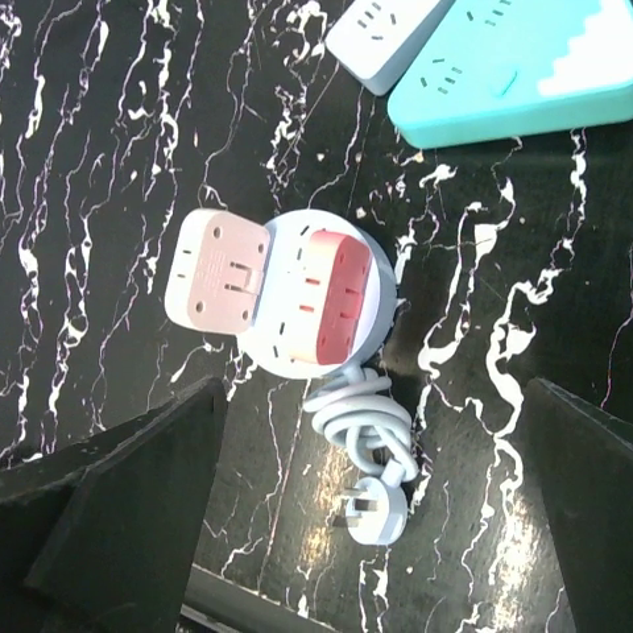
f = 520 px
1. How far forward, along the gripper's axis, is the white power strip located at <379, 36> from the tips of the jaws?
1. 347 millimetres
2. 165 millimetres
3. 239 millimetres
3
